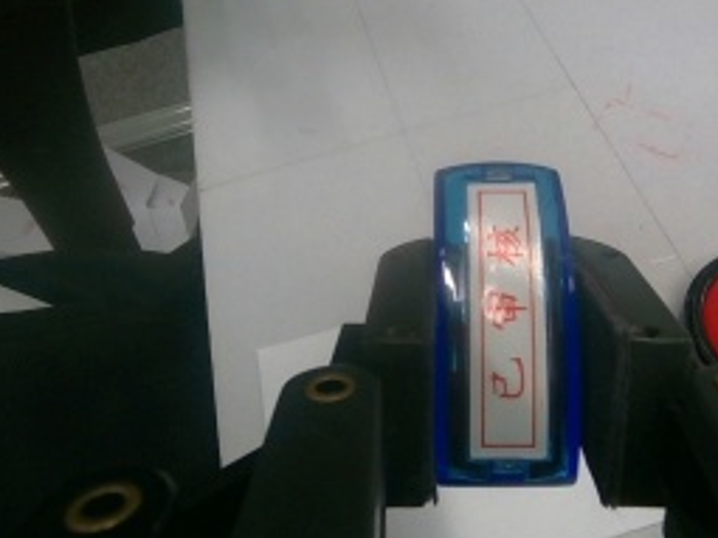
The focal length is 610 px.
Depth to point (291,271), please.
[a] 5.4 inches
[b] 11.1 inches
b
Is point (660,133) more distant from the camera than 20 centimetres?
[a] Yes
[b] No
a
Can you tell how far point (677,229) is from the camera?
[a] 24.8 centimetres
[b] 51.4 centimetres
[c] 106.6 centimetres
a
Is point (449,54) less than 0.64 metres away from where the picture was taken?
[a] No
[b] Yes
b
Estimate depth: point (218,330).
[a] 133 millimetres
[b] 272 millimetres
b
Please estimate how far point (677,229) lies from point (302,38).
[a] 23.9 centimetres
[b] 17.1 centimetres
a
